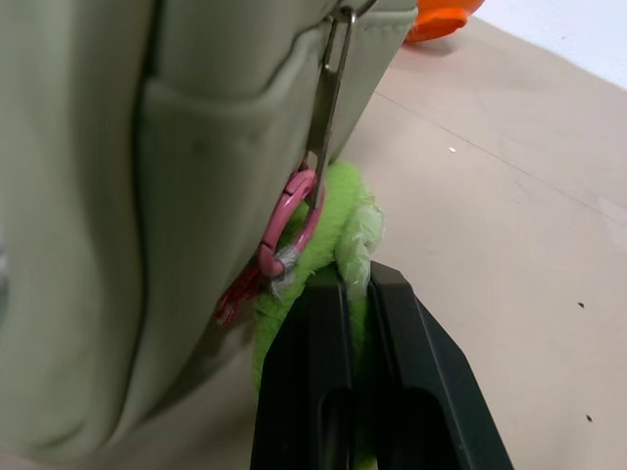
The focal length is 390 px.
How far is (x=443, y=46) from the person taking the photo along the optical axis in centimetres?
34.1

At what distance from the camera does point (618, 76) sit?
0.456 m

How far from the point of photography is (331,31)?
0.070 metres

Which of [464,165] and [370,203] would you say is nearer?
[370,203]

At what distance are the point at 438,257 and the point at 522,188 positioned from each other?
9.9 cm

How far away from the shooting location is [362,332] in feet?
0.241

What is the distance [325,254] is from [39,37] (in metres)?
0.061

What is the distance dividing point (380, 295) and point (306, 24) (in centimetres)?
5.0

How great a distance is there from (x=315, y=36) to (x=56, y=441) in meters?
0.088

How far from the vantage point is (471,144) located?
224mm

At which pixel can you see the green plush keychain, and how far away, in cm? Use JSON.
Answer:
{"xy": [343, 220], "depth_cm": 8.8}

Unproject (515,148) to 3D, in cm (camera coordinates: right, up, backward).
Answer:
(13.0, 5.5, -23.9)

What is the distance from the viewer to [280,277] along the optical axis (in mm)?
84

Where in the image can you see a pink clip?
(290, 220)

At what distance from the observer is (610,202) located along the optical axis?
22.5 centimetres

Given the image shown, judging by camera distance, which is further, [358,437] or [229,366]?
[229,366]

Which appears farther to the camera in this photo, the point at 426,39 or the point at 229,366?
the point at 426,39

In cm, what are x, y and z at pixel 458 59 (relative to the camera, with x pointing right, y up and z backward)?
(12.9, 15.2, -32.8)

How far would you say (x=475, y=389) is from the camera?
61 mm
